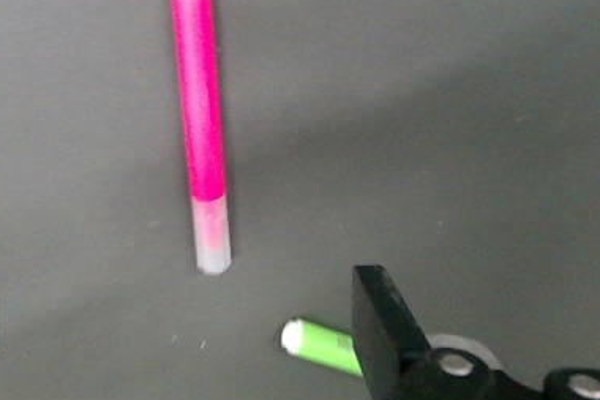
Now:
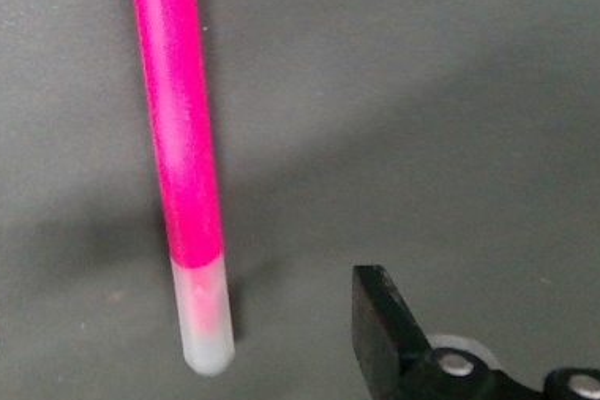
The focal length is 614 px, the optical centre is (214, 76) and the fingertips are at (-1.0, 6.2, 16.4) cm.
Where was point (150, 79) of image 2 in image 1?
[183, 82]
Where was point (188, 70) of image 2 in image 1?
[209, 75]
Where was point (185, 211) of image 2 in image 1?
[202, 165]
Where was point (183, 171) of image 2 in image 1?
[202, 141]
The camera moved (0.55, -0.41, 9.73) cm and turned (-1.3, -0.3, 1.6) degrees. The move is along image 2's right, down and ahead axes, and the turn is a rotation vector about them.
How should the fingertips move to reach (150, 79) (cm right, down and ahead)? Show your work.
Same point in image 1: (183, 82)
Lens distortion: small
Without the rotation = (183, 82) rotated by (1.3, 0.3, -1.6) degrees = (186, 69)
Disparity in x = 186 − 150 = 36 px
Pixels from centre = 186 − 214 = -28 px
Depth = (focal length × move right − pixels from centre × move ahead) ÷ disparity = (614 × 0.55 − (-28) × 9.73) ÷ 36 = (337.7 − (-272.44)) ÷ 36 = 610.14 ÷ 36 = 16.9 cm
Right of the camera = (x − centre x) × depth ÷ focal length = (150 − 214) × 16.9 ÷ 614 = -1.8 cm
Down from the camera = (y − centre y) × depth ÷ focal length = (79 − 76) × 16.9 ÷ 614 = 0.1 cm
Offset = (right, down, depth) − fingertips = (-1.8, 0.1, 16.9) − (-1.0, 6.2, 16.4) = (-0.8, -6.1, 0.5) cm
Is that point where the fingertips would close? no
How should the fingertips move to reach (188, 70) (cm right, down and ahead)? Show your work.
Same point in image 1: (209, 75)
Lens distortion: small
Without the rotation = (209, 75) rotated by (1.3, 0.3, -1.6) degrees = (212, 61)
Disparity in x = 212 − 188 = 24 px
Pixels from centre = 212 − 214 = -2 px
Depth = (focal length × move right − pixels from centre × move ahead) ÷ disparity = (614 × 0.55 − (-2) × 9.73) ÷ 24 = (337.7 − (-19.46)) ÷ 24 = 357.16 ÷ 24 = 14.9 cm
Right of the camera = (x − centre x) × depth ÷ focal length = (188 − 214) × 14.9 ÷ 614 = -0.6 cm
Down from the camera = (y − centre y) × depth ÷ focal length = (70 − 76) × 14.9 ÷ 614 = -0.1 cm
Offset = (right, down, depth) − fingertips = (-0.6, -0.1, 14.9) − (-1.0, 6.2, 16.4) = (0.4, -6.3, -1.5) cm
Is that point where the fingertips would close? no
